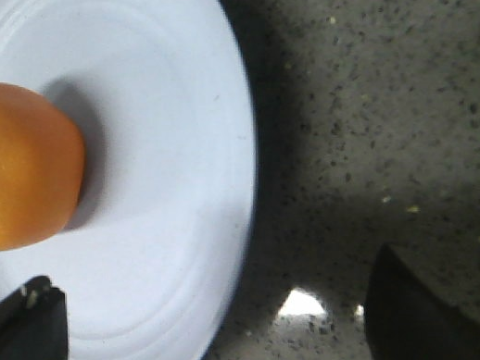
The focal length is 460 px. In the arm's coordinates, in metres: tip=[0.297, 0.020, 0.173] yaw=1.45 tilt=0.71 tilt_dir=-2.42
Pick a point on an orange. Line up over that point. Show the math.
Orange: pixel (0, 154)
Where the gripper would land: (304, 277)
Offset right in the image ~ -0.101 m
Offset up in the image ~ 0.050 m
Image right, in the arm's axes = (cos(yaw), sin(yaw)) = (cos(1.45), sin(1.45)) = (0.121, 0.993)
Image up, in the arm's axes = (-sin(yaw), cos(yaw)) = (-0.993, 0.121)
Move = offset right * image right + offset up * image up = -0.101 * (0.121, 0.993) + 0.050 * (-0.993, 0.121) = (-0.062, -0.094) m
Target = tip + move = (0.297, 0.020) + (-0.062, -0.094) = (0.235, -0.074) m
Length of the move = sqrt((-0.062)**2 + (-0.094)**2) = 0.113 m
Already lined up (within 0.02 m)? 0.113 >= 0.02, so no
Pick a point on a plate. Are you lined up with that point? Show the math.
Plate: pixel (130, 48)
Where the gripper would land: (304, 277)
Offset right in the image ~ -0.076 m
Offset up in the image ~ 0.102 m
Image right, in the arm's axes = (cos(yaw), sin(yaw)) = (cos(1.45), sin(1.45)) = (0.121, 0.993)
Image up, in the arm's axes = (-sin(yaw), cos(yaw)) = (-0.993, 0.121)
Move = offset right * image right + offset up * image up = -0.076 * (0.121, 0.993) + 0.102 * (-0.993, 0.121) = (-0.110, -0.063) m
Target = tip + move = (0.297, 0.020) + (-0.110, -0.063) = (0.187, -0.043) m
Length of the move = sqrt((-0.110)**2 + (-0.063)**2) = 0.127 m
Lined up (within 0.02 m)? 0.127 >= 0.02, so no
